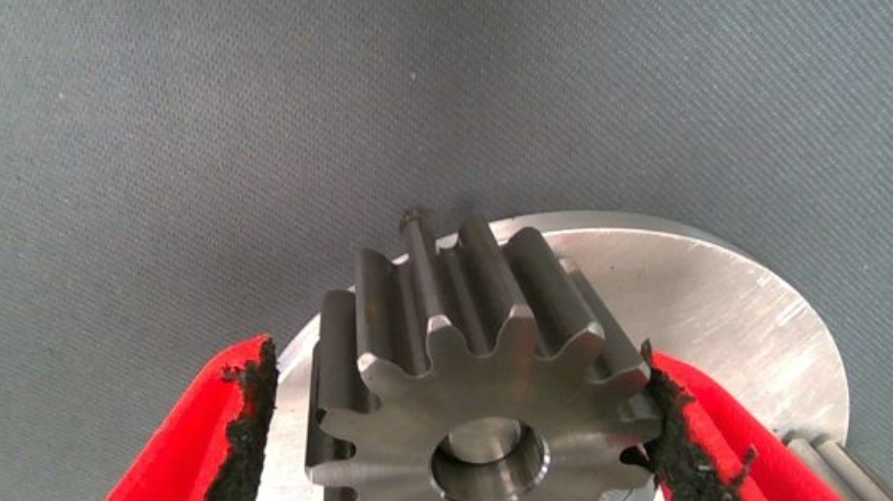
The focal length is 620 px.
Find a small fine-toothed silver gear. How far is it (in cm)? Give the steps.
Location: (478, 400)
Edge pixels: (311, 390), (653, 407)
Apparent span = √((653 - 311)² + (407 - 390)²) = 342 px
Real span ≈ 4.5 cm
Depth = focal length · real span / apparent span = 620 · 4.5 / 342 = 8.2 cm
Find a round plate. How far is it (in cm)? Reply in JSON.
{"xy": [679, 289], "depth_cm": 11.5}
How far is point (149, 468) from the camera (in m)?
0.066
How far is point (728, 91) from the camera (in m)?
0.108
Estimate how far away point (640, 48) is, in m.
0.104
